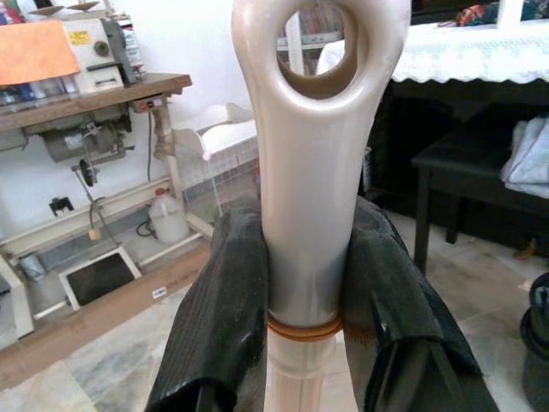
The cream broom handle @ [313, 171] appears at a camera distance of 7 centimeters.
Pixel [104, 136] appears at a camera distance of 130 centimeters.
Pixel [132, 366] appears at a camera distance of 100 centimeters.
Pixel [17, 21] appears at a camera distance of 117 centimeters.
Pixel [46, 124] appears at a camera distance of 106 centimeters.
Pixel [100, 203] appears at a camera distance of 142 centimeters.
